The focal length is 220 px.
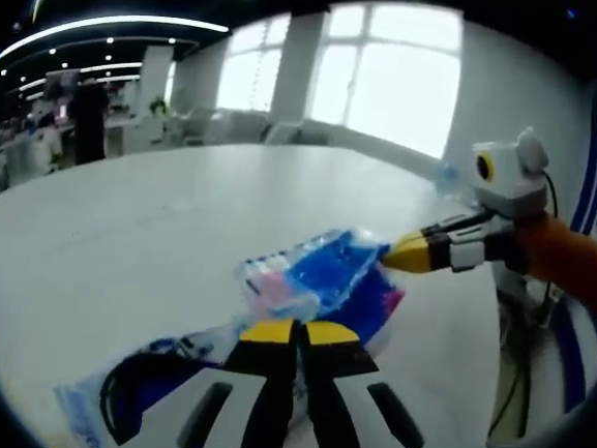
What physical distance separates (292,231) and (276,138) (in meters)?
1.049

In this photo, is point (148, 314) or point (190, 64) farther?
point (190, 64)

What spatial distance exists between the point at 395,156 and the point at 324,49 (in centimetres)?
169.1

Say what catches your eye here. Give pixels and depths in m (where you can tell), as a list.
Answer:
- blue plastic packet (320,282)
- orange sleeve (568,262)
- black cable (128,390)
- white tabletop (144,220): 0.318 m

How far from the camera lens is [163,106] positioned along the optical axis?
236.2 centimetres

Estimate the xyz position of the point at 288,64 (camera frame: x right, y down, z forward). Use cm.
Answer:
(-14.2, -224.2, 250.2)

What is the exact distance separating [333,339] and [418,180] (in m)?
1.454

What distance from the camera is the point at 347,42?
1.923 meters

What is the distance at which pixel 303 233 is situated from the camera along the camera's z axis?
15.23 inches

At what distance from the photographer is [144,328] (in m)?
0.159

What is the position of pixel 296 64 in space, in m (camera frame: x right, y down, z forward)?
(-0.025, -2.164, 2.418)

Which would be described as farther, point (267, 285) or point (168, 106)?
point (168, 106)

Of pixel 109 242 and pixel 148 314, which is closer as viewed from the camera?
pixel 148 314

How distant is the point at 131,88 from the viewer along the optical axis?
11.182 feet

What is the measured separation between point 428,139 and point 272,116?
214.8 cm

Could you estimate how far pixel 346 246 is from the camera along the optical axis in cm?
19.8

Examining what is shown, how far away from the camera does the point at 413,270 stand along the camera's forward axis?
17.3cm

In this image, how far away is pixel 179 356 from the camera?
0.129 metres
